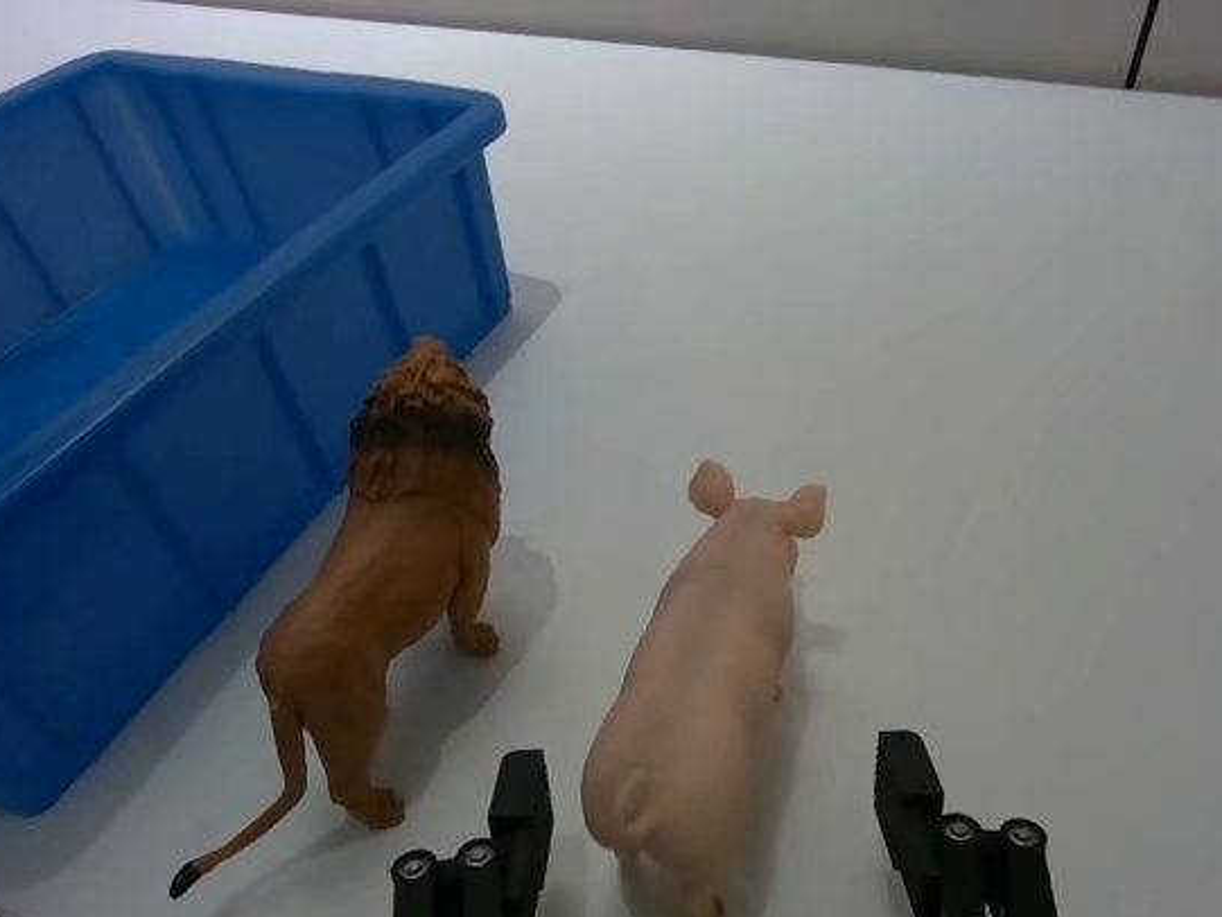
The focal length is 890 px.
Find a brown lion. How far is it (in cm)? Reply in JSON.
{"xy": [407, 563], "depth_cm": 18.1}
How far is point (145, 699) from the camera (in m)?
0.216
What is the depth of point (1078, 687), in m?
0.209
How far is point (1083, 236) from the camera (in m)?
0.345
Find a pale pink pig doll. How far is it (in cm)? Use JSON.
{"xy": [669, 784], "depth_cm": 15.0}
